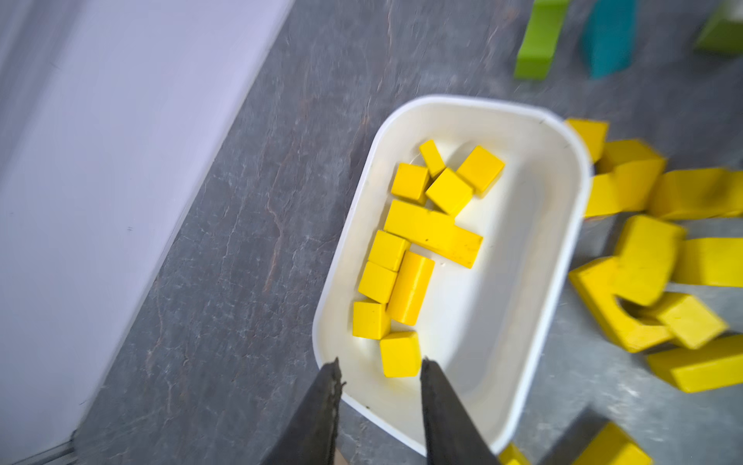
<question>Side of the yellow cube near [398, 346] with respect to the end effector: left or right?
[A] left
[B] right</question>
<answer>[B]</answer>
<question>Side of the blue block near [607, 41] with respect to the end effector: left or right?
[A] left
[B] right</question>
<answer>[B]</answer>
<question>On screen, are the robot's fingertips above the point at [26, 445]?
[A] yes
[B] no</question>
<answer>[A]</answer>
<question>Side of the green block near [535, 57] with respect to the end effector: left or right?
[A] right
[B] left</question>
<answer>[A]</answer>
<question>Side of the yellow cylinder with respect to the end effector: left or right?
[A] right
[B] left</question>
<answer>[A]</answer>
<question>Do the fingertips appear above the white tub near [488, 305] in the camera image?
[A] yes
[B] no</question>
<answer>[B]</answer>
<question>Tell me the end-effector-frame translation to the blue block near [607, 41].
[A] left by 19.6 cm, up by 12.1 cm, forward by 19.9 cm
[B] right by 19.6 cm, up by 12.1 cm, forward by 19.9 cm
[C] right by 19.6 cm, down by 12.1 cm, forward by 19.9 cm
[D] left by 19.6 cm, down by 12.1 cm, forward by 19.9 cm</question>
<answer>[B]</answer>
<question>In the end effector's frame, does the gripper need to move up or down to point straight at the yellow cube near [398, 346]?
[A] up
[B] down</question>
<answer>[B]</answer>
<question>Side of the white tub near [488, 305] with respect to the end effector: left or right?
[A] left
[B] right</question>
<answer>[B]</answer>
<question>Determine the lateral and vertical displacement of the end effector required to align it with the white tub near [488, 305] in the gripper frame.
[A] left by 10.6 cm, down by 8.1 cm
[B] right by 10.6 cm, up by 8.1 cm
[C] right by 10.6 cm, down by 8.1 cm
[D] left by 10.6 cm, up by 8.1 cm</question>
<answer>[C]</answer>
